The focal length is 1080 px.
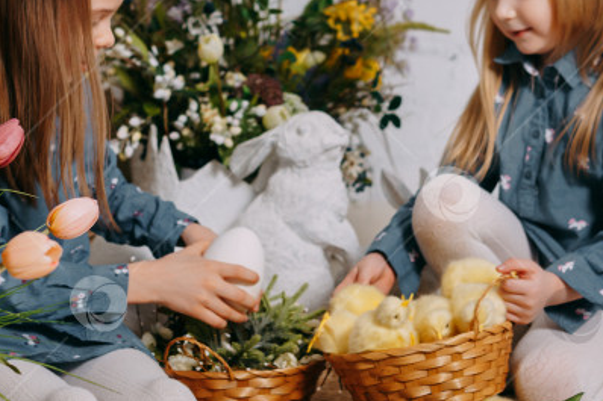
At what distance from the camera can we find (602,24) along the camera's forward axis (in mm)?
1517

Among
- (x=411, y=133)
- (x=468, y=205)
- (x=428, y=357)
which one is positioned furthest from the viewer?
(x=411, y=133)

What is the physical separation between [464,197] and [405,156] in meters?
0.88

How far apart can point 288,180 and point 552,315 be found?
0.40 meters

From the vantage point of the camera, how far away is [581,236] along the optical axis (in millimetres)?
1525

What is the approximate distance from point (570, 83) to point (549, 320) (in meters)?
0.33

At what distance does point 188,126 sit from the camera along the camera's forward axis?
167 cm

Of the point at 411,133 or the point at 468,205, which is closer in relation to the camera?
the point at 468,205

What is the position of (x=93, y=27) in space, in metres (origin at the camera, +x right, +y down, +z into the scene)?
(-0.26, -0.22, 1.32)

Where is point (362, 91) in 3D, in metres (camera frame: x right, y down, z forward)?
(0.10, -0.18, 1.76)

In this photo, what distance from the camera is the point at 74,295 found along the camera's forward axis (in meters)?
1.22

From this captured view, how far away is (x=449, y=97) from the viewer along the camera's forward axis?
92.5 inches

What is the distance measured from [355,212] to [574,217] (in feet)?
2.03

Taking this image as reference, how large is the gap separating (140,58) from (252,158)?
0.81 feet

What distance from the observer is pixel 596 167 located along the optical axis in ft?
4.91

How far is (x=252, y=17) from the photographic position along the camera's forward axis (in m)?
1.68

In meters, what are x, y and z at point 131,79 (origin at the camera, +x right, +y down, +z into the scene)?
(-0.26, -0.19, 1.66)

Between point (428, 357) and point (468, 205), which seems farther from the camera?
point (468, 205)

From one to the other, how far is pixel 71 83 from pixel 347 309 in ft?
1.46

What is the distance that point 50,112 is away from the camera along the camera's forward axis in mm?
1269

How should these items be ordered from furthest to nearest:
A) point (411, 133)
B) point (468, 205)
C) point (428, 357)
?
point (411, 133)
point (468, 205)
point (428, 357)

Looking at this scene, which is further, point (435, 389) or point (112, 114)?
point (112, 114)

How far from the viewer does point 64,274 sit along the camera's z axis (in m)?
1.25
